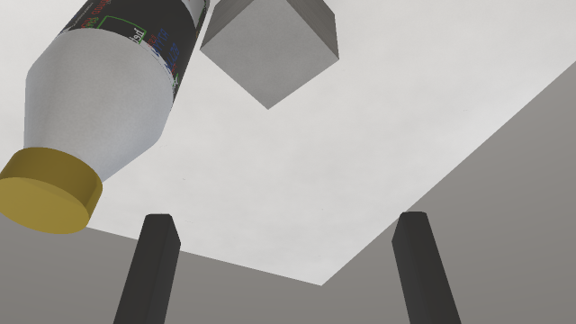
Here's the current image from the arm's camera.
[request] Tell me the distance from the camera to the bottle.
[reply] about 14.1 cm
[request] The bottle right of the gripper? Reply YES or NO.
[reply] NO
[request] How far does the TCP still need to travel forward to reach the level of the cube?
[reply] about 11.3 cm
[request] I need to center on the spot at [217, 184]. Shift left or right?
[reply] left
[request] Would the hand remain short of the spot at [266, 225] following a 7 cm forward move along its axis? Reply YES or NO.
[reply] YES
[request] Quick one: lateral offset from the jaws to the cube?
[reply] left: 0.7 cm
